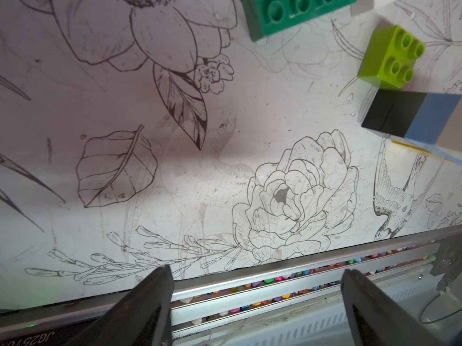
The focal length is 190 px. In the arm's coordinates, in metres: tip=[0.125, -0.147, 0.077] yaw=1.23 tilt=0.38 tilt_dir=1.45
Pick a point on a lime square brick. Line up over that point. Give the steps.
Lime square brick: pixel (393, 51)
Going straight down, the gripper lands at: (227, 204)
Offset right in the image: about 0.120 m
Offset up in the image: about 0.103 m
Image right, in the arm's axes = (cos(yaw), sin(yaw)) = (cos(1.23), sin(1.23)) = (0.334, 0.942)
Image up, in the arm's axes = (-sin(yaw), cos(yaw)) = (-0.942, 0.334)
Move = offset right * image right + offset up * image up = 0.120 * (0.334, 0.942) + 0.103 * (-0.942, 0.334) = (-0.057, 0.147) m
Target = tip + move = (0.125, -0.147) + (-0.057, 0.147) = (0.068, 0.000) m
Length of the move = sqrt((-0.057)^2 + 0.147^2) = 0.158 m
Lined up before the move (within 0.02 m)? 0.158 >= 0.02, so no
